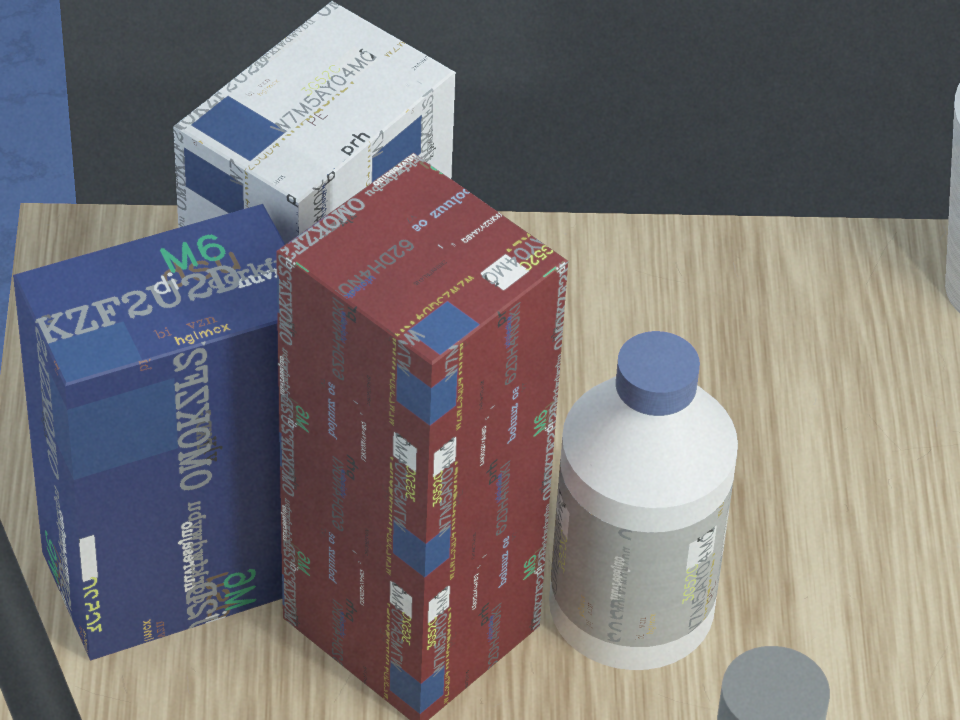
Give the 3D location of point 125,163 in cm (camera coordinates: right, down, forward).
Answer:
(-19.3, -10.7, 179.9)

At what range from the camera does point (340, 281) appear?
1134 mm

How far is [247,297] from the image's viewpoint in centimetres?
119.2

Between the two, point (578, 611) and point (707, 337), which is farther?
point (707, 337)

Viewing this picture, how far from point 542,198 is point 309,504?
61.6 centimetres

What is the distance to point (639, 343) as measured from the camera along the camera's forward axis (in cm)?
121.0

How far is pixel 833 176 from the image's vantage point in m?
1.811

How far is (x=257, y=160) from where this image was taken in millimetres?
1227

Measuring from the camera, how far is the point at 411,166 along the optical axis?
3.844 feet

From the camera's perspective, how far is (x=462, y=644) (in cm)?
125.5

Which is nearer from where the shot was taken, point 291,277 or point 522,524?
point 291,277

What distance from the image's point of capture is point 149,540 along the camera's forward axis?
1.245 m

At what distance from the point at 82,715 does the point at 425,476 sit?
198mm

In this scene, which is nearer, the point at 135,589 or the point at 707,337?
the point at 135,589

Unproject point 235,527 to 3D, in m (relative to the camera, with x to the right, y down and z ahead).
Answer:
(-0.093, 0.064, 1.261)

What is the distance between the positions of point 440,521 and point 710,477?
0.352ft

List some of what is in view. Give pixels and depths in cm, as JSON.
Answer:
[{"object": "bottle", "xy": [642, 509], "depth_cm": 121.6}]

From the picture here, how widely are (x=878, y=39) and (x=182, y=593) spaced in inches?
24.31
